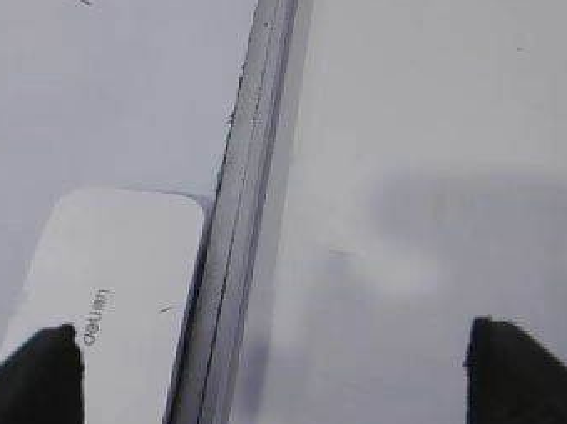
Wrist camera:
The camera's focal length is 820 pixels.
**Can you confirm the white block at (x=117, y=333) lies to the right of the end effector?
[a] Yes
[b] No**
b

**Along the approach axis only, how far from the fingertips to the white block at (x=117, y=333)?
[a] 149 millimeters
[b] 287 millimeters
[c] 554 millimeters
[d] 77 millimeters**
a

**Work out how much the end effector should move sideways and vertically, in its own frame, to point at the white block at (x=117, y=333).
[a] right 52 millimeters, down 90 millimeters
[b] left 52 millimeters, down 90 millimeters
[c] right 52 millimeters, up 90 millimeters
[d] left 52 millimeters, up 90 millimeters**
b

